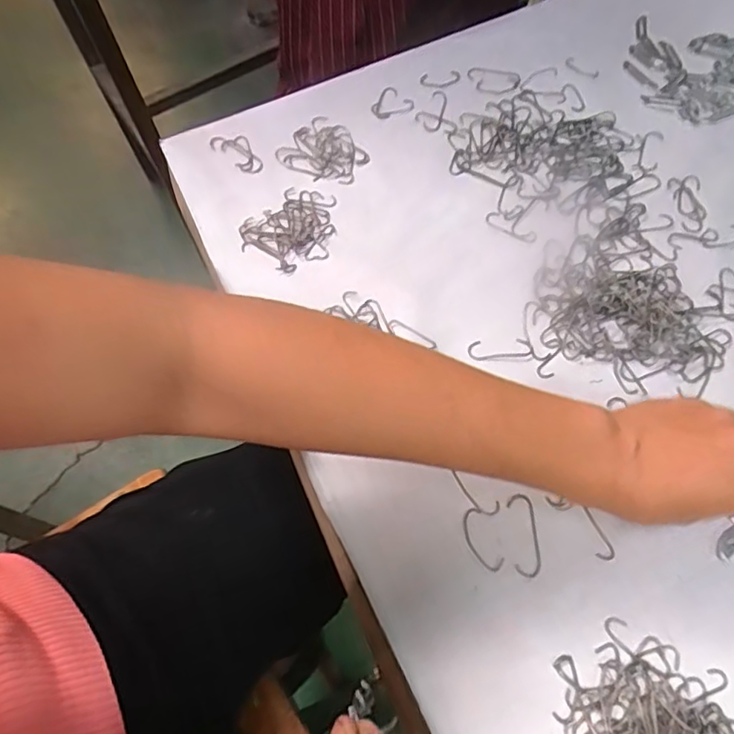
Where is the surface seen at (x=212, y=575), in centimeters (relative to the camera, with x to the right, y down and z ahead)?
(-10.6, 14.3, 39.6)

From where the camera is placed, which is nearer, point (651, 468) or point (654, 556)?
point (651, 468)

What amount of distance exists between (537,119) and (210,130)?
28.1 centimetres

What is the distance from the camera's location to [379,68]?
20.81 inches

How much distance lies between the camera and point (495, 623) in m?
0.330

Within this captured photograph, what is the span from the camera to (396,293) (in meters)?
0.413

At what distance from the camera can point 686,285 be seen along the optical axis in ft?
1.369

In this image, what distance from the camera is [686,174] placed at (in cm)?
46.6

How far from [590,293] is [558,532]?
0.173 m

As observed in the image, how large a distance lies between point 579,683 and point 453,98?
0.455 meters

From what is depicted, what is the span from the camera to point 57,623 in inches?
12.93

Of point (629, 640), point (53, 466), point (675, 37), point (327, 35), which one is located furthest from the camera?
point (53, 466)

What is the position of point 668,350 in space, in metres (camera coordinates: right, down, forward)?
(0.208, -0.012, 0.399)

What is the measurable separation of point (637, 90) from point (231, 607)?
54.0cm

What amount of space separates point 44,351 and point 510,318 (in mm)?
302

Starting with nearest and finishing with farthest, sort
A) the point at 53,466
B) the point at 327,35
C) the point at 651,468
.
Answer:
1. the point at 651,468
2. the point at 327,35
3. the point at 53,466

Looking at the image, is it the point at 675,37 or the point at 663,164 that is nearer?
the point at 663,164

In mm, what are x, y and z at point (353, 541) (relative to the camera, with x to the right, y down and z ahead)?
(-8, 104, 344)

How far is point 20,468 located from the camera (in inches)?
45.29

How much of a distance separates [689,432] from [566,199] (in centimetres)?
24.0

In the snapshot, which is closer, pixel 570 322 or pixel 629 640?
pixel 629 640

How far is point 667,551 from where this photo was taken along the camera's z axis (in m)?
0.345

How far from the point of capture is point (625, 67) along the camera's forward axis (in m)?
0.523
